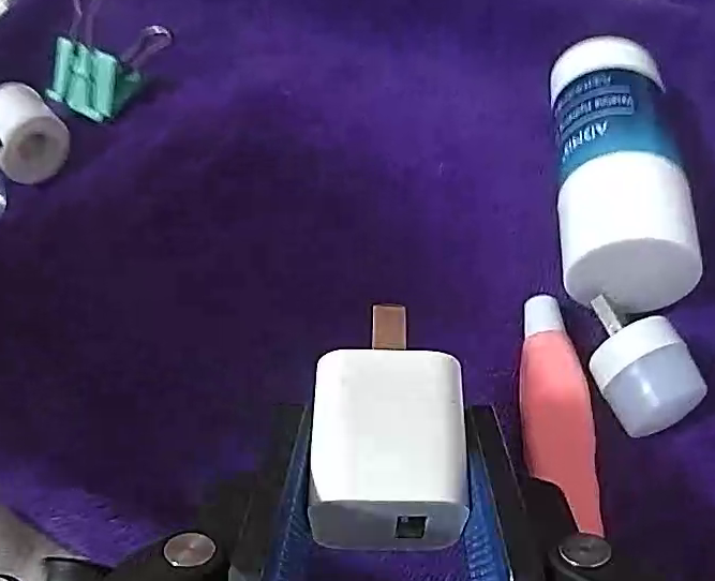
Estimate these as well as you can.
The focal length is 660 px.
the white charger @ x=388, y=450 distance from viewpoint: 103 millimetres
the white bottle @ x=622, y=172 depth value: 150 millimetres
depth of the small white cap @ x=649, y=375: 137 millimetres
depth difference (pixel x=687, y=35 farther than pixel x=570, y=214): 25 millimetres
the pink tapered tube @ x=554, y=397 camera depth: 149 millimetres
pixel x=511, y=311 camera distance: 174 millimetres
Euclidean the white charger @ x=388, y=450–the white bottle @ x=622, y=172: 93 millimetres
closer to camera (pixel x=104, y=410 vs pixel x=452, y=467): Pixel x=452, y=467
